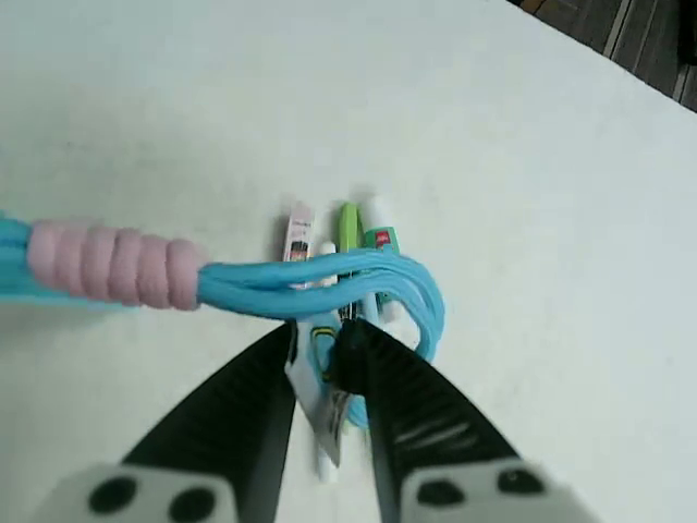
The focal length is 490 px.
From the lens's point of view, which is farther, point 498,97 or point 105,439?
point 498,97

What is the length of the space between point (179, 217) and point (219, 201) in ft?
0.084

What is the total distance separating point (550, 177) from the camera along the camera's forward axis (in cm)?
36.6

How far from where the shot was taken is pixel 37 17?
0.312 meters

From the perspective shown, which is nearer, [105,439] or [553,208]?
[105,439]

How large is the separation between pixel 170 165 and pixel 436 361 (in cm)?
20.6

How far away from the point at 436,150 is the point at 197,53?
0.175 metres

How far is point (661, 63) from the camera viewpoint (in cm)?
145.8

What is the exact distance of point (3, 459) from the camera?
0.818 ft

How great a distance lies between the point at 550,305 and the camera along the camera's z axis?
0.338 meters

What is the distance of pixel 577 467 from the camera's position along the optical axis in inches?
12.31

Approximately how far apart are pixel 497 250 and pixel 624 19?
59.67 inches

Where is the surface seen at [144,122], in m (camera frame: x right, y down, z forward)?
(-0.134, -0.087, 0.307)

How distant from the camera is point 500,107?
0.374 m

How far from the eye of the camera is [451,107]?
1.195 ft

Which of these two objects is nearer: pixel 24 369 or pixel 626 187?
pixel 24 369

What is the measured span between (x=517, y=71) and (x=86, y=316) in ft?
1.143

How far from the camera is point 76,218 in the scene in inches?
11.10

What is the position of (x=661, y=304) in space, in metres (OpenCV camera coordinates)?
(0.218, 0.031, 0.357)

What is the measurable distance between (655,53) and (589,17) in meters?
0.227

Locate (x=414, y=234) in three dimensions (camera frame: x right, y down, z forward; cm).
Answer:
(3.7, -1.8, 33.0)
